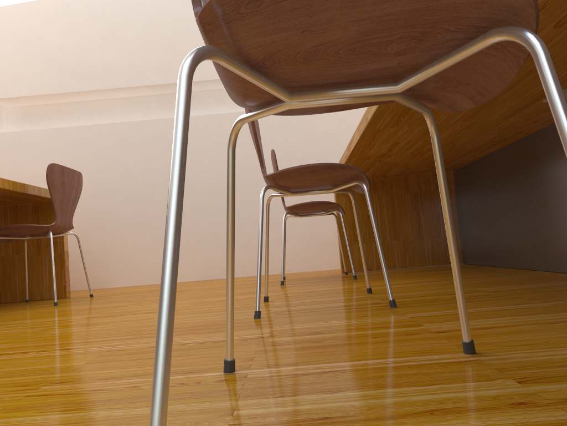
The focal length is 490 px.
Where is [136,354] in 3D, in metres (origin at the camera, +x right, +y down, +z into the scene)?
(-0.28, 0.27, 0.93)

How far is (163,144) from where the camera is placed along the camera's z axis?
3.62 m

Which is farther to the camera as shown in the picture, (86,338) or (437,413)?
(86,338)

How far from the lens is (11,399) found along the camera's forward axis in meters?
0.68

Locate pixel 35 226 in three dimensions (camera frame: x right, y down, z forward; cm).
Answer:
(-119, 7, 236)

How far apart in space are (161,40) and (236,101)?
3342 millimetres

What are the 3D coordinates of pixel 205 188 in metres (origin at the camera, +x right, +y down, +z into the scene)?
(-0.57, -0.18, 3.59)

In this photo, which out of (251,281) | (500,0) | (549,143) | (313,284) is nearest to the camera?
(500,0)

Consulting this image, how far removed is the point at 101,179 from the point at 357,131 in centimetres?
241

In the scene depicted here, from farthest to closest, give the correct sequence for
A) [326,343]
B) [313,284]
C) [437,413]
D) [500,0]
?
[313,284]
[326,343]
[437,413]
[500,0]

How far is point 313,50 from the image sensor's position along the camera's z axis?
1.49ft

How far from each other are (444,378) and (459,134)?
1.46 metres

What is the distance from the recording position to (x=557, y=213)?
6.07 ft

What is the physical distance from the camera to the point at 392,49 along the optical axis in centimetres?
47

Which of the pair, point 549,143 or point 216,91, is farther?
point 216,91

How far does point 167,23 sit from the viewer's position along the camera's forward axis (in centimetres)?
368

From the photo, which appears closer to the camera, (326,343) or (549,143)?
(326,343)

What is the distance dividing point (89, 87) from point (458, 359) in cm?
360

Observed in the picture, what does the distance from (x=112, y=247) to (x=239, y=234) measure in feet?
3.05

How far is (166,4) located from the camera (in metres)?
3.70

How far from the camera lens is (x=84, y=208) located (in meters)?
3.60

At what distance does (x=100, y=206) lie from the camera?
3598mm

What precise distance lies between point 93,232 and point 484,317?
313 cm
